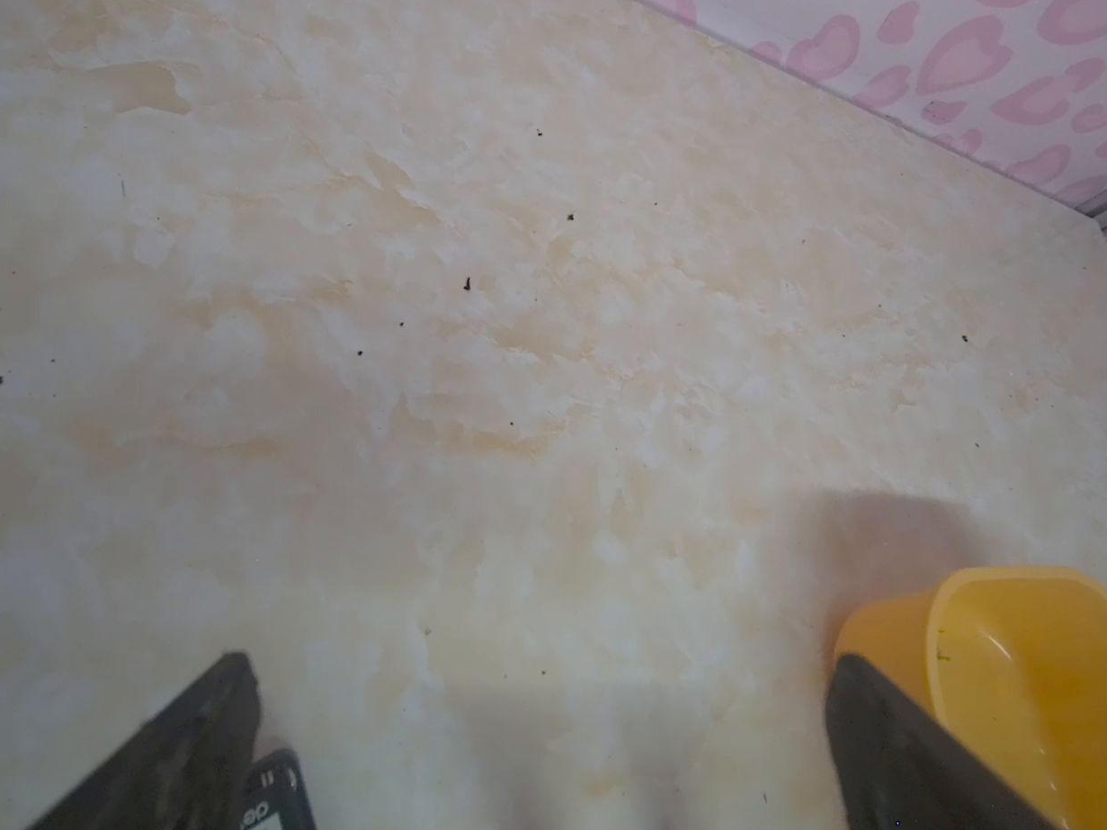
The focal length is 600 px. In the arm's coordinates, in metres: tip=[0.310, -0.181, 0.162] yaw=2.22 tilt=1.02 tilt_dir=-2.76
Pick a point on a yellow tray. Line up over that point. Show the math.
Yellow tray: at (1017, 649)
Spot straight below the gripper: (357, 694)
Gap right in the image ~ 0.354 m
Gap up in the image ~ 0.019 m
Image right, in the arm's axes = (cos(yaw), sin(yaw)) = (cos(2.22), sin(2.22)) = (-0.605, 0.797)
Image up, in the arm's axes = (-sin(yaw), cos(yaw)) = (-0.797, -0.605)
Move = gap right * image right + gap up * image up = 0.354 * (-0.605, 0.797) + 0.019 * (-0.797, -0.605) = (-0.229, 0.271) m
Goal = tip + move = (0.310, -0.181) + (-0.229, 0.271) = (0.081, 0.090) m
Distance to move = sqrt((-0.229)**2 + 0.271**2) = 0.355 m
Lined up before the move (within 0.02 m)? 0.355 >= 0.02, so no
